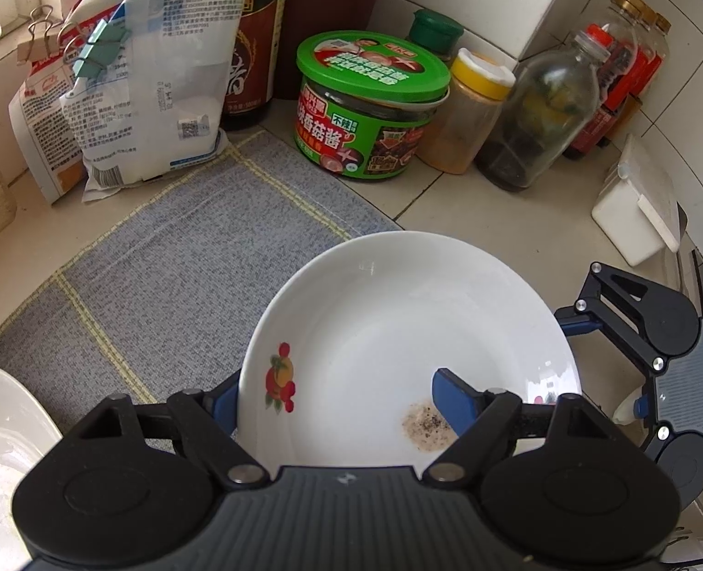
Compared with the white plate located at (396, 324), is the point at (549, 206) farther from the camera? Write 1 for yes and 0 for no.
1
Tell me the distance from the viewpoint to the point at (310, 59). Use centimetres. Number only.
17.5
what's the real distance the white plate located at (396, 324) to the point at (446, 349)
Use centimetres. Number only.
3.1
Compared with the point at (157, 220), is the point at (465, 461) farther from the camera? Write 1 for yes and 0 for no.
0
